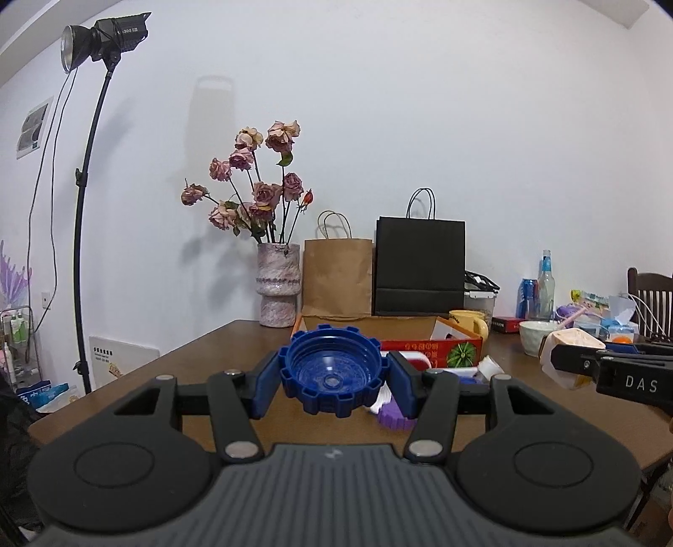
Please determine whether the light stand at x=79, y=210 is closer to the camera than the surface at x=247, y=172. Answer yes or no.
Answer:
yes
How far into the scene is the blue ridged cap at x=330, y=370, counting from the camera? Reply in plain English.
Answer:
About 0.142 m.
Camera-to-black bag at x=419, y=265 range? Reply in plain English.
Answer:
Close to 0.846 m.
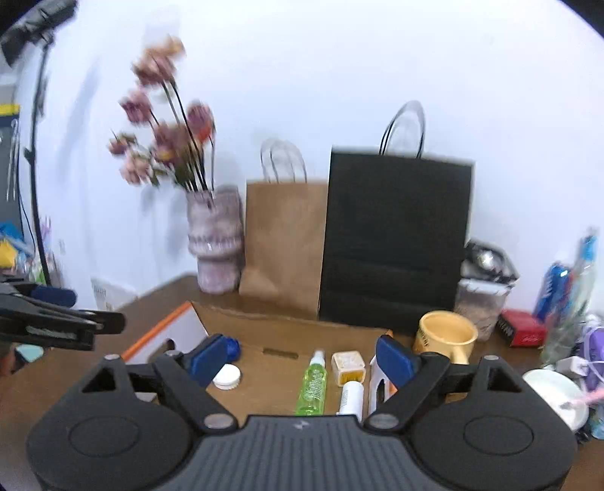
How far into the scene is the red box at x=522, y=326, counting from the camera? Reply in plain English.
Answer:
About 0.428 m.
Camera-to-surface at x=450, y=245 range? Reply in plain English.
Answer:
Close to 0.424 m.
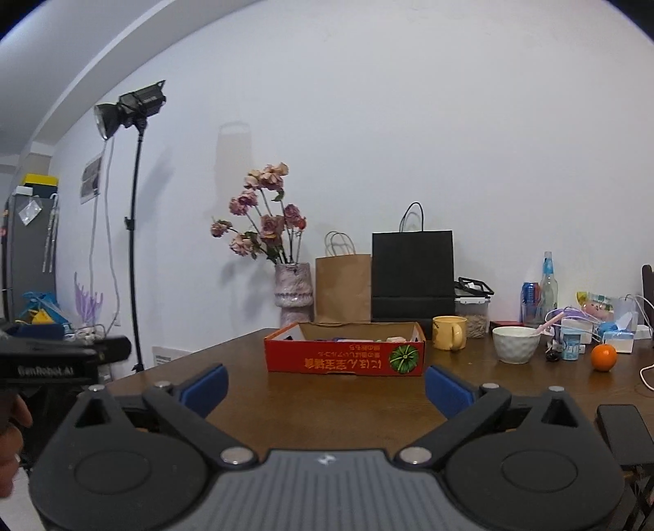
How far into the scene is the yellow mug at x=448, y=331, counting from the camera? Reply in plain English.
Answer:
About 0.730 m.
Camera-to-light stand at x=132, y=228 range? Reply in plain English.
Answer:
Close to 0.982 m.
